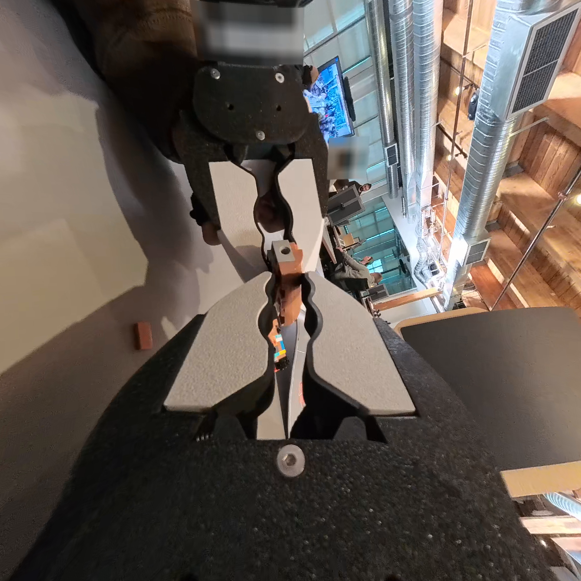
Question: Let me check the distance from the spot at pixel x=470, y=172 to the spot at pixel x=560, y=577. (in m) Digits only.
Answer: 6.89

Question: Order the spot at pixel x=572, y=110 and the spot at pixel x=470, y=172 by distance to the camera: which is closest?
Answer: spot at pixel x=572, y=110

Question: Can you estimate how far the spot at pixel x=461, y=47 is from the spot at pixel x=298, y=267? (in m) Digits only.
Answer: 5.09

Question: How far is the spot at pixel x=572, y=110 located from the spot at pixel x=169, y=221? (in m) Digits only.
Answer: 3.69

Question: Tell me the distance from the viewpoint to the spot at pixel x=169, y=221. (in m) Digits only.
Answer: 0.20

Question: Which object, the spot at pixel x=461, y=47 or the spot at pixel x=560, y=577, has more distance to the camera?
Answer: spot at pixel x=560, y=577

